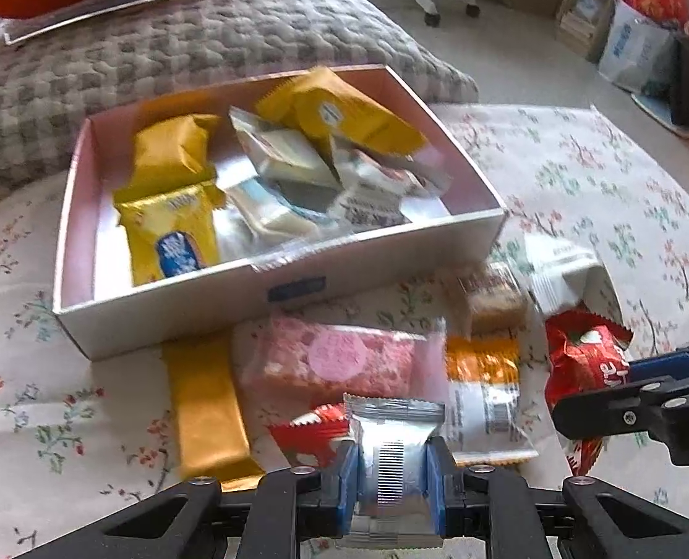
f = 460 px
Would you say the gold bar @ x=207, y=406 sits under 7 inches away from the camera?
No.
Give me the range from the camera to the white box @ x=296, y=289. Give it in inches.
9.7 inches.
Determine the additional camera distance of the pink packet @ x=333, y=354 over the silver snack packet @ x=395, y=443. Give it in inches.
2.8 inches.
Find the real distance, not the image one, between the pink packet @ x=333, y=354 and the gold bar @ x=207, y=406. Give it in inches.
2.6 inches.
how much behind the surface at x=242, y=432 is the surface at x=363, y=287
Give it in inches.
2.5 inches.
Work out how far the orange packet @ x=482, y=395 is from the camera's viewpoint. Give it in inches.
8.4 inches.
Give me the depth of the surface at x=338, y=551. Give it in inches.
7.1 inches.
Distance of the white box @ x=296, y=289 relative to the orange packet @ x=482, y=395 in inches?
4.3 inches.
